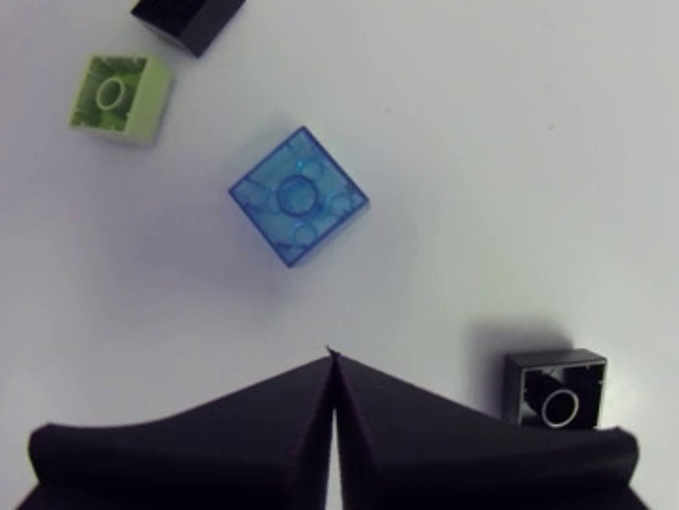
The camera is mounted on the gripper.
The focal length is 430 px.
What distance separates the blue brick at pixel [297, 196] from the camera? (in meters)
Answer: The blue brick at pixel [297, 196] sits about 0.132 m away.
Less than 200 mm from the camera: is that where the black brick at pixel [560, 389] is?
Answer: Yes
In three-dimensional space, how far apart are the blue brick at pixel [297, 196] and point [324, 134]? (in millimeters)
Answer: approx 33 mm
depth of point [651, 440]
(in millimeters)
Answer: About 136 mm.
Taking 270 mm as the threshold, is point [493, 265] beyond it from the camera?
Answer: No
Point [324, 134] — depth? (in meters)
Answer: Close to 0.152 m.
